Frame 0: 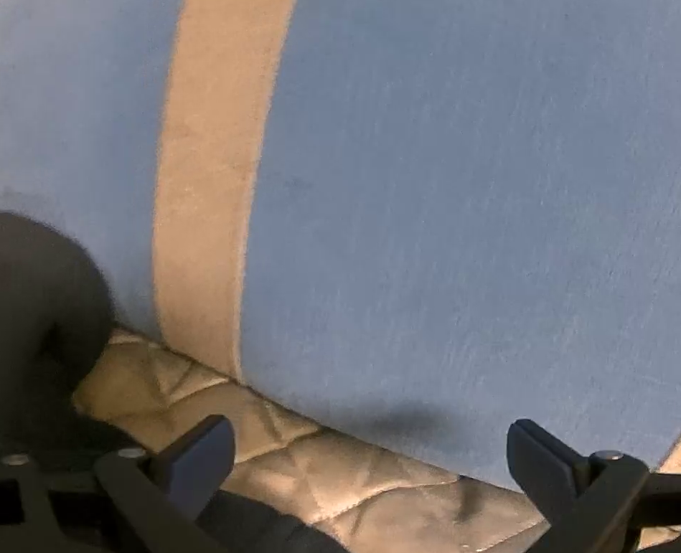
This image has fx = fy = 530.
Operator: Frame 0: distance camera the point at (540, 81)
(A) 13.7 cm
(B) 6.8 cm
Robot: (A)
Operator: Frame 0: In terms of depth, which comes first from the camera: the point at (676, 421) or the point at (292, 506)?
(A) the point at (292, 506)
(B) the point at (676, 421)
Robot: (B)
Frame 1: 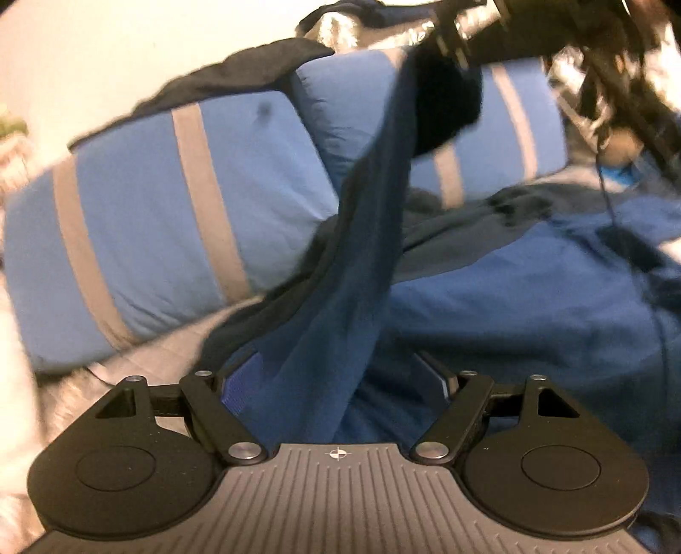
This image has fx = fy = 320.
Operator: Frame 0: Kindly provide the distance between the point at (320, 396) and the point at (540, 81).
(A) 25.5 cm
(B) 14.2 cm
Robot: (B)
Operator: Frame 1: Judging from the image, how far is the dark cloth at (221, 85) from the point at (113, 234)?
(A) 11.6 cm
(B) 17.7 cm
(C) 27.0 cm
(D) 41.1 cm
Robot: (C)
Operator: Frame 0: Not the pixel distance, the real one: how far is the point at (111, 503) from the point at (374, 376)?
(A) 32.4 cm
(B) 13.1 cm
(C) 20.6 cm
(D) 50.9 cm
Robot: (B)
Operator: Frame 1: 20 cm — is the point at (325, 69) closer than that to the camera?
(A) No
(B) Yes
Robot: (A)
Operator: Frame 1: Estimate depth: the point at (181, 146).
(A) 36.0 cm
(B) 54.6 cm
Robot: (A)
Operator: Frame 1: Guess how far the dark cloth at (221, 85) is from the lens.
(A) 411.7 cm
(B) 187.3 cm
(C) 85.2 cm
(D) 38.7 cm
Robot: (D)
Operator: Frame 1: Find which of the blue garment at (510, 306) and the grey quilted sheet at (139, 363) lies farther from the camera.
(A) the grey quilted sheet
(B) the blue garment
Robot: (A)
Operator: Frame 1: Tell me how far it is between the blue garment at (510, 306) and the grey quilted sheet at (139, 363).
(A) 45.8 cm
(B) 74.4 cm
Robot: (A)
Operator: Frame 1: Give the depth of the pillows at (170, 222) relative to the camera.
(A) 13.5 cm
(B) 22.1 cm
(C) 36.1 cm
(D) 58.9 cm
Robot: (C)
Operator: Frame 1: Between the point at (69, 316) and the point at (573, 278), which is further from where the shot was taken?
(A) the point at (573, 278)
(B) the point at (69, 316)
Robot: (B)
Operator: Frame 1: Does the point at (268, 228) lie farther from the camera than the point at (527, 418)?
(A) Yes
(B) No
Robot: (A)
